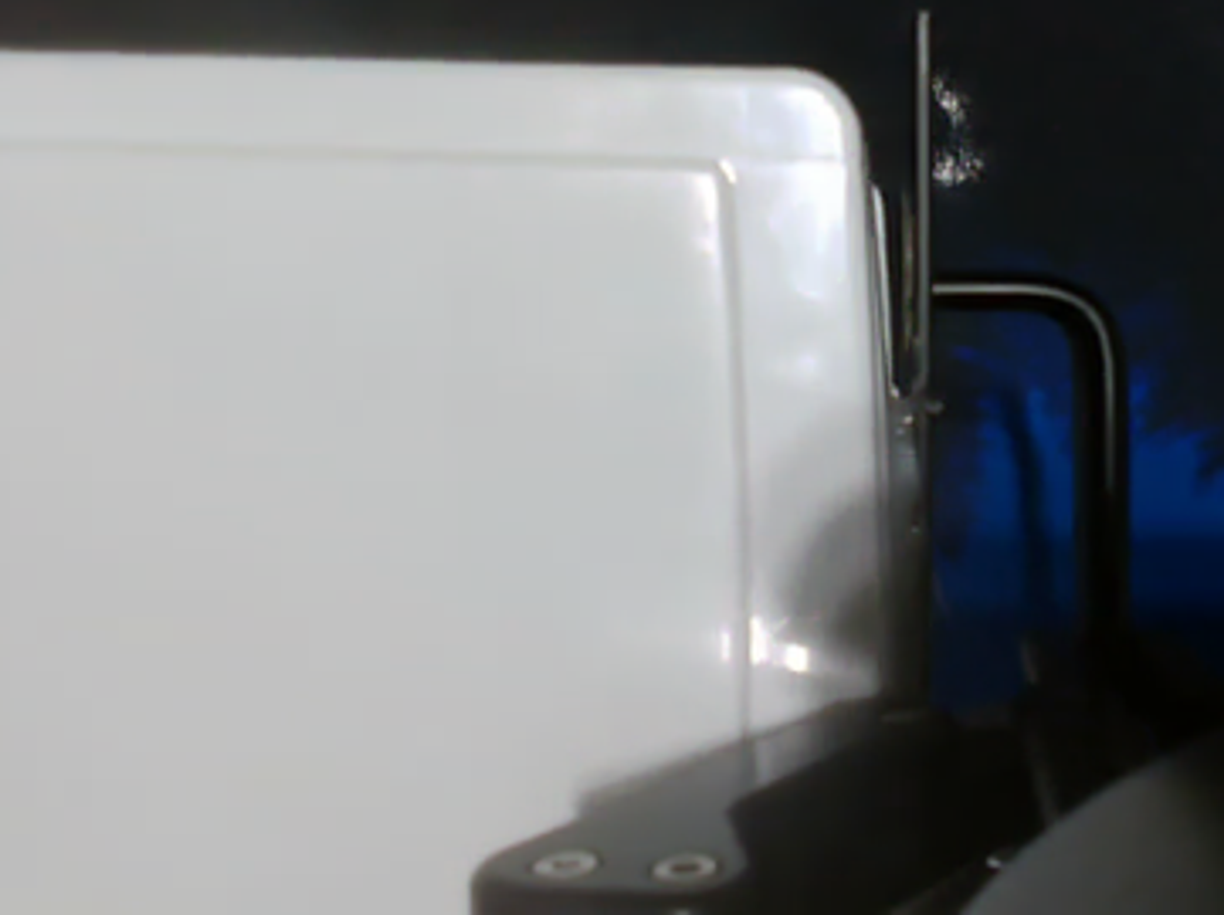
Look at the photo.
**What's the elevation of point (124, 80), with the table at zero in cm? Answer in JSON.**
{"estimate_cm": 20.4}

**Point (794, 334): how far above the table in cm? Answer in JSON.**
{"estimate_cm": 21.2}

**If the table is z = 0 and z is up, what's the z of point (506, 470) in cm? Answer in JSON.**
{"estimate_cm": 20.3}

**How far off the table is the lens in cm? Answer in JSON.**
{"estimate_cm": 37.1}

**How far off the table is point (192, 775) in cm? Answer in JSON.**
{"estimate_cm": 20.1}

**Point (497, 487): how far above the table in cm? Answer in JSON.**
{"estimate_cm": 20.3}

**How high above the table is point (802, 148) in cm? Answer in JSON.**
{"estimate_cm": 21.2}

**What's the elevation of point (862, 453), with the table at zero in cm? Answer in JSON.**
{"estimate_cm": 21.2}

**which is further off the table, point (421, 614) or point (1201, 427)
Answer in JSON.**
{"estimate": "point (421, 614)"}

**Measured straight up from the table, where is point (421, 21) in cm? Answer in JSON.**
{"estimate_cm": 0.0}

